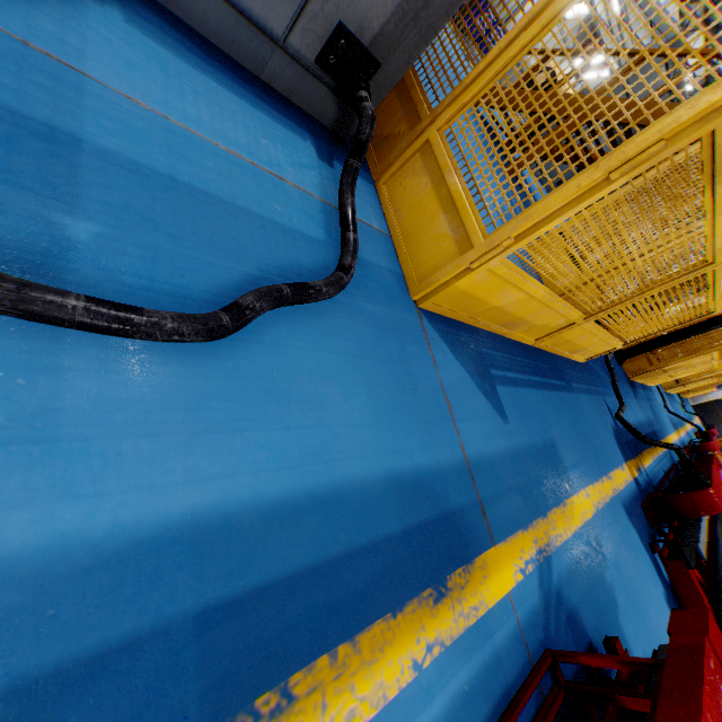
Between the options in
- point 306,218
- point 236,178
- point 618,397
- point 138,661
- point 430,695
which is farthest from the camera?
point 618,397

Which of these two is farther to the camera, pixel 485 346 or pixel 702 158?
pixel 485 346

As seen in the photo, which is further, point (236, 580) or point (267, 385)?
point (267, 385)

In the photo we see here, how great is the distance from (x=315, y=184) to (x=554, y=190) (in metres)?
1.22

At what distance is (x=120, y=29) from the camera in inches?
56.3

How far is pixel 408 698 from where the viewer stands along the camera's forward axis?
112cm

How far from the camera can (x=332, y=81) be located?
2.12m

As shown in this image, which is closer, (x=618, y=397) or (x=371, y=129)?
(x=371, y=129)

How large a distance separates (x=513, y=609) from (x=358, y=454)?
111 centimetres

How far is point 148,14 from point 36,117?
0.98 m

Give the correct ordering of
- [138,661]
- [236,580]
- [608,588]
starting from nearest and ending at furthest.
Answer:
[138,661], [236,580], [608,588]

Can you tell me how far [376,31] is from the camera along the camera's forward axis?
193 centimetres

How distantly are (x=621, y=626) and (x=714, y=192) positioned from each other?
2.71 meters

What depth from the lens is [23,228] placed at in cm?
91

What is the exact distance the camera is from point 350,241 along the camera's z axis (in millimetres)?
1849

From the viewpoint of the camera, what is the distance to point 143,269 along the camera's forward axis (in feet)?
3.58

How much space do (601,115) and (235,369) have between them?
8322mm

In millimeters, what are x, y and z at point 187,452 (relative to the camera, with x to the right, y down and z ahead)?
(-463, 246, 966)

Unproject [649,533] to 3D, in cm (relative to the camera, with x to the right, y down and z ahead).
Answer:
(311, 186, 390)

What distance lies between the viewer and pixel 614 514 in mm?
3309

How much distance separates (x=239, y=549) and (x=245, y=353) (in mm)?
593

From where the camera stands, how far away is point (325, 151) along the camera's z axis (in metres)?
2.24

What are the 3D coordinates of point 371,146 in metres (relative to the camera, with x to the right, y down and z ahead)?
(0.08, -1.58, 2.65)
